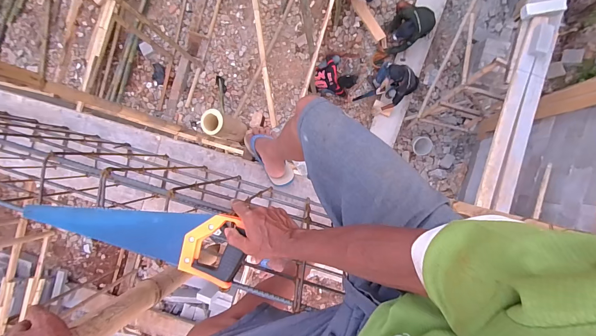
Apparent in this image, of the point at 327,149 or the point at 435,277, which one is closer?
the point at 435,277

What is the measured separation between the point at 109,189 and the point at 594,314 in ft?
4.07

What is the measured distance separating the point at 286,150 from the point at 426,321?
0.71 metres

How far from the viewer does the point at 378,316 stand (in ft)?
1.26

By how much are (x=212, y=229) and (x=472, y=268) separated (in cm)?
41.3

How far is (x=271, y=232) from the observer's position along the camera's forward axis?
19.51 inches

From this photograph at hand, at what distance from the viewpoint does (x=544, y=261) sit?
196 millimetres

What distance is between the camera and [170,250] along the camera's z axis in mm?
568

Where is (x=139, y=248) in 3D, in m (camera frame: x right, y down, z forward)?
(-0.299, 0.153, 0.576)

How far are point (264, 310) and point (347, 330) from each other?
22.1 centimetres

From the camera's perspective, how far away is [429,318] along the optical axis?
0.32 meters

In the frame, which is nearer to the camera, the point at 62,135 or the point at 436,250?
the point at 436,250

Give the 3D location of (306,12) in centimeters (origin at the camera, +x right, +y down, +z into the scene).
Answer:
(6.3, -110.5, 216.5)

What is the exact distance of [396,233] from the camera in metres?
0.33

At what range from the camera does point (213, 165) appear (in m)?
1.07

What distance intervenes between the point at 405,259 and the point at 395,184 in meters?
0.18

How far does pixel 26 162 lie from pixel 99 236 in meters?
0.85

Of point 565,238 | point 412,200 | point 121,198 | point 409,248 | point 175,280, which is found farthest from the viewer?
point 121,198

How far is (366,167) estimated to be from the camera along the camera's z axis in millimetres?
493

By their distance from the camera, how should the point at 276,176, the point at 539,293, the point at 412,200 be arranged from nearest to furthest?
the point at 539,293 < the point at 412,200 < the point at 276,176

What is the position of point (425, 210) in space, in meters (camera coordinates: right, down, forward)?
(0.188, 0.062, 0.449)

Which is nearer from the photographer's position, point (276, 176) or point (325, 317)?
point (325, 317)

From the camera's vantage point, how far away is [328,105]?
1.864 ft
